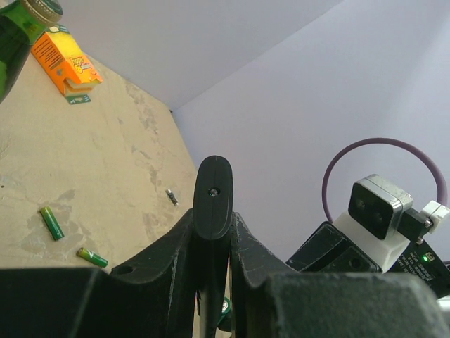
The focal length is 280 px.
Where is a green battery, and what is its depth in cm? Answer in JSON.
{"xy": [49, 217], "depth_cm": 33.0}
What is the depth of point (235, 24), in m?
0.77
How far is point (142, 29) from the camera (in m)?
0.65
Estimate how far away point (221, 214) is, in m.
0.10
